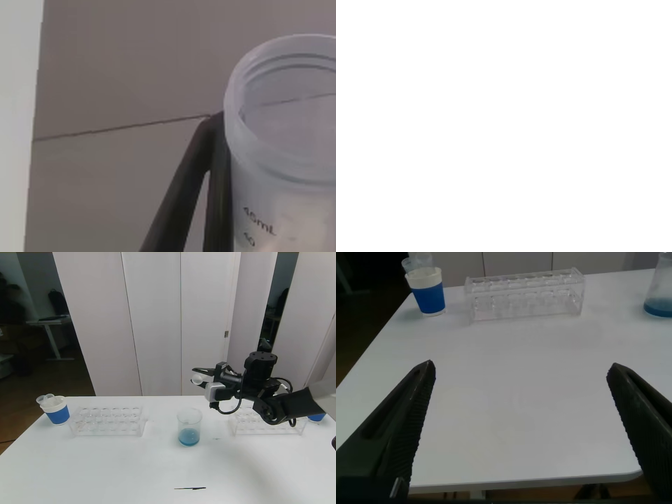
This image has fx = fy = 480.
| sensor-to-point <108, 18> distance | 46.9 inches |
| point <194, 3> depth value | 44.4 inches |
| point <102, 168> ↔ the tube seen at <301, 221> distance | 44.5 inches |
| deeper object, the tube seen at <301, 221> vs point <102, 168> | point <102, 168> |
